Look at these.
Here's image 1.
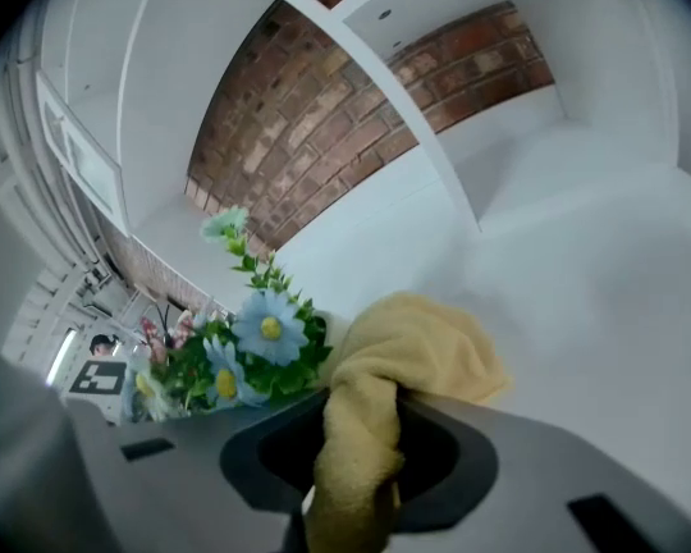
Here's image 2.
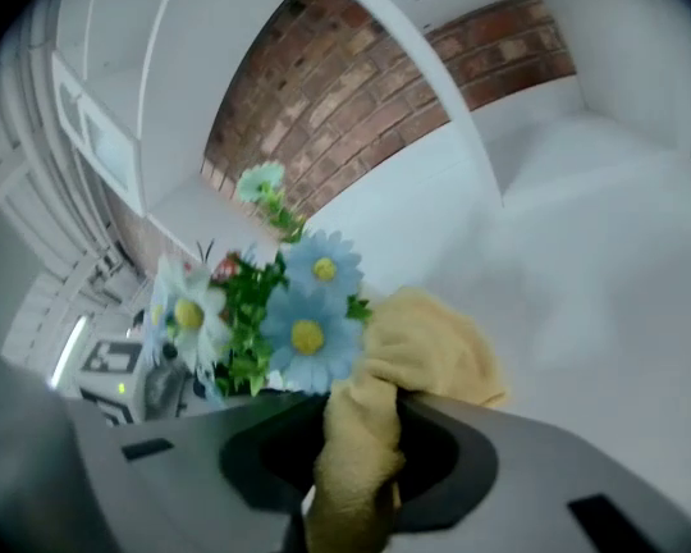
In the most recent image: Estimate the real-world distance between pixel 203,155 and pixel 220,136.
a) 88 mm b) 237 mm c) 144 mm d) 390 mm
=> c)
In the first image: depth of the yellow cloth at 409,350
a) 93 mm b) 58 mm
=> a)
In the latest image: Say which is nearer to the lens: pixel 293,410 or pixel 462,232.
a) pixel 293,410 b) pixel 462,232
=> a)
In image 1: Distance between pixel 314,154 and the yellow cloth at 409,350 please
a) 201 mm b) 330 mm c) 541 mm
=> c)
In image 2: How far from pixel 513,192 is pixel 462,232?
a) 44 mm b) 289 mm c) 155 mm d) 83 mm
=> d)
